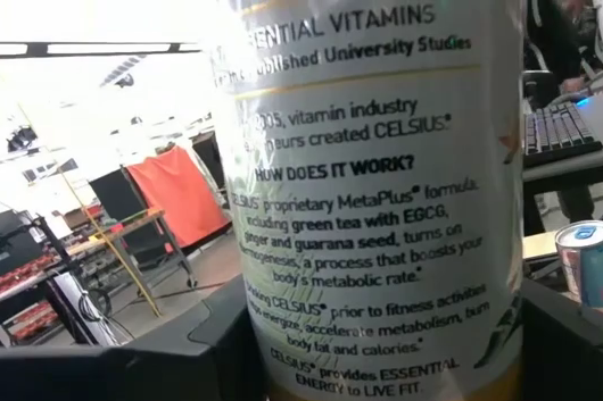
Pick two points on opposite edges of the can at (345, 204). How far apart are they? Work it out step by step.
True size ≈ 5.2 cm
Edges: (231, 204), (521, 204)
Size in the image = 521 − 231 = 290 px
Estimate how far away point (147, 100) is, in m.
4.87
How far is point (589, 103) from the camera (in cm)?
104.1
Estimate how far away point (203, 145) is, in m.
5.01
